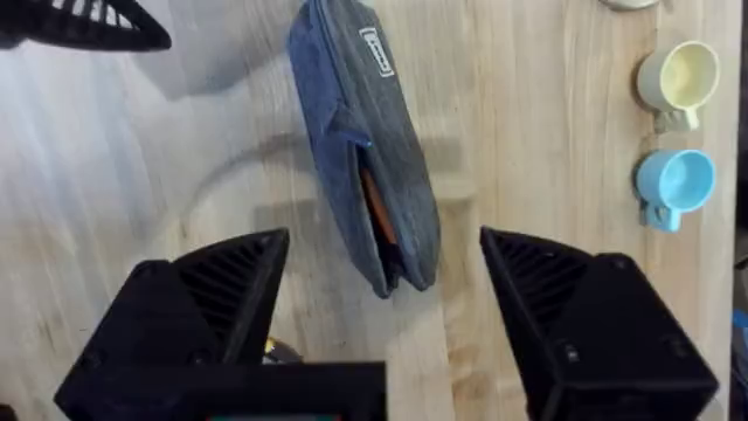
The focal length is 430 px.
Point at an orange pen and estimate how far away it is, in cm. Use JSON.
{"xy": [376, 207], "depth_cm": 29.4}
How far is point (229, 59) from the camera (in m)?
0.339
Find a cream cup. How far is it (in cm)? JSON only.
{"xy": [678, 75], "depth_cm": 38.1}
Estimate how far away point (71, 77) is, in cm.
32.6
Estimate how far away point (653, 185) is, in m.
0.378
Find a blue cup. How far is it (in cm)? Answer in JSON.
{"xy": [672, 180], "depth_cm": 39.4}
